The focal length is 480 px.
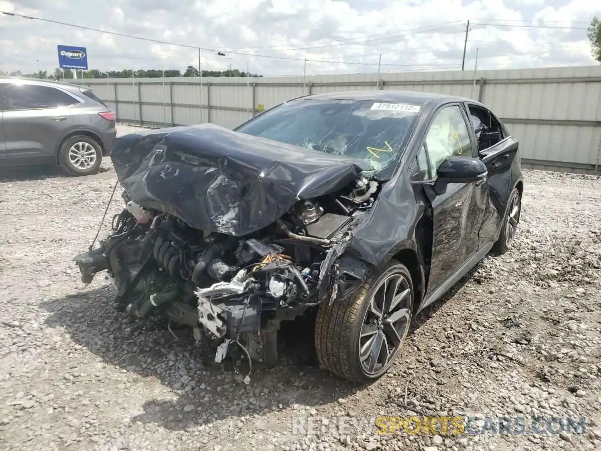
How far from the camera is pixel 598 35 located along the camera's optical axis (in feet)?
103

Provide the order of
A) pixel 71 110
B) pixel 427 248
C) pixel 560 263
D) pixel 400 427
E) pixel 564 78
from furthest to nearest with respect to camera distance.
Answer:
pixel 564 78, pixel 71 110, pixel 560 263, pixel 427 248, pixel 400 427

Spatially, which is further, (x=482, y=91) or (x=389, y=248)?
(x=482, y=91)

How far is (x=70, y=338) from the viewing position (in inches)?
129

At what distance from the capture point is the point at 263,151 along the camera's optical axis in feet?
9.85

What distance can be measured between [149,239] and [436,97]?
98.4 inches

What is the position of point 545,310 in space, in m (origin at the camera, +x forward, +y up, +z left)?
(3.98, -0.71, -2.06)

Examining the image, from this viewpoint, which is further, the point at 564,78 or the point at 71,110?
the point at 564,78

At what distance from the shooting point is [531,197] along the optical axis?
8.34 m

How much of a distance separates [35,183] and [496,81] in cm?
1100

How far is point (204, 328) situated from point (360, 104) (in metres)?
2.19

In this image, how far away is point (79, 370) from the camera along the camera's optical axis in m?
2.91

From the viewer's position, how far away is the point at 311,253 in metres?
2.57

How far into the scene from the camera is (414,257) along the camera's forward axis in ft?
10.1

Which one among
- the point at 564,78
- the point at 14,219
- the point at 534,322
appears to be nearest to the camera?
the point at 534,322

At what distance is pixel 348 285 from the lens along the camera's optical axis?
8.39 ft

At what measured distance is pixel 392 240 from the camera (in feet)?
8.97

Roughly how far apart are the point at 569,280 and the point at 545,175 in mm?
7112

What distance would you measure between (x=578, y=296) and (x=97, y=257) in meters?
4.03

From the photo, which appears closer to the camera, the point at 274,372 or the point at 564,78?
the point at 274,372

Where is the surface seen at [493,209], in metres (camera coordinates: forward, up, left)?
(4.35, 0.15, -1.76)

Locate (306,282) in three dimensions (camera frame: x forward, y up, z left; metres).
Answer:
(2.43, -0.29, -0.03)

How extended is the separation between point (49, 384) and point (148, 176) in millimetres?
1373
